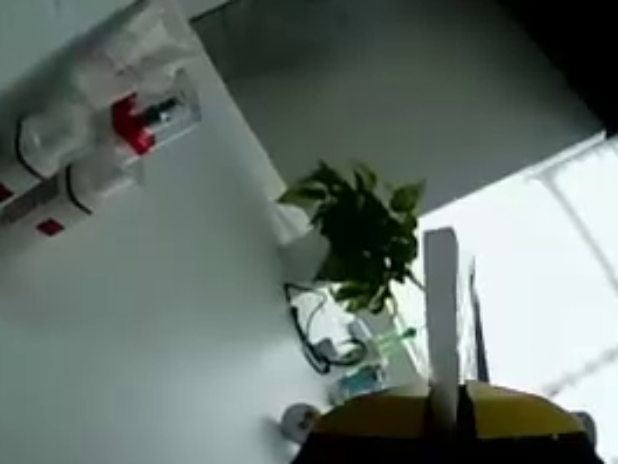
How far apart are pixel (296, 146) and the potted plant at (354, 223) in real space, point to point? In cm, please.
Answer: 189.4
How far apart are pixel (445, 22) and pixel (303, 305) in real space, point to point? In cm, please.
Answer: 265.3
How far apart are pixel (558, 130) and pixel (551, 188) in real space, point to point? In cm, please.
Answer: 40.1
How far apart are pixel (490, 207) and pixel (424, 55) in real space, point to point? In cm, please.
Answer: 113.4
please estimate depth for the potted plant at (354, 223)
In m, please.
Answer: 1.169
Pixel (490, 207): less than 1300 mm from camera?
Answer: no
